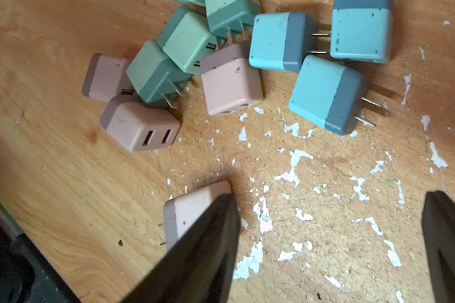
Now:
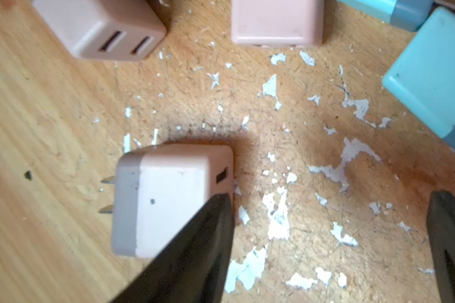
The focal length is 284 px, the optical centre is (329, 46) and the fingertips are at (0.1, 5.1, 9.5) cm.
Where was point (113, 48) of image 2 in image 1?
[150, 141]
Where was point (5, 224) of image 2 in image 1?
[112, 280]
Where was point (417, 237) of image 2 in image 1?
[345, 200]
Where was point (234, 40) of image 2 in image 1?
[209, 113]
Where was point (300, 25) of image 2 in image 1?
[240, 92]
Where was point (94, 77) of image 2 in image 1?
[146, 166]
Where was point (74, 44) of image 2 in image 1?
[129, 146]
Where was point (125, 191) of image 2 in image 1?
[169, 222]
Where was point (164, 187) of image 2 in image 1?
[188, 212]
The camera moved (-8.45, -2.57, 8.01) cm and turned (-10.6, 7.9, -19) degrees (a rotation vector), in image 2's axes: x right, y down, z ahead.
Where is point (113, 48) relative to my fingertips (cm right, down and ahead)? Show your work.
In image 1: (150, 141)
Lens distortion: small
Without the rotation = (150, 141) rotated by (10.6, -7.9, 19) degrees = (81, 19)
Shift in x = 81 - 113 = -32 px
Pixels from centre = 81 - 329 = -248 px
Depth = (focal length * move right - pixels from centre * move ahead) / shift = (284 * (-8.45) - (-248) * 8.01) / (-32) = (-2399.8 - (-1986.48)) / (-32) = -413.32 / (-32) = 12.9 cm
Right of the camera = (x - centre x) * depth / focal length = (113 - 329) * 12.9 / 284 = -9.8 cm
Down from the camera = (y - centre y) * depth / focal length = (48 - 46) * 12.9 / 284 = 0.1 cm
From the fingertips = (right, down, depth) - fingertips = (-9.8, 0.1, 12.9) - (0.1, 5.1, 9.5) = (-9.9, -5.0, 3.4) cm
Between the fingers? no
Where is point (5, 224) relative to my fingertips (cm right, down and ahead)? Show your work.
In image 1: (112, 280)
Lens distortion: small, but non-square pixels can throw off triangulation
Estimated depth ~ 16.2 cm
Right of the camera ~ -18.5 cm
Down from the camera ~ 9.6 cm
From the fingertips = (right, down, depth) - fingertips = (-18.5, 9.6, 16.2) - (0.1, 5.1, 9.5) = (-18.6, 4.5, 6.7) cm
Between the fingers? no
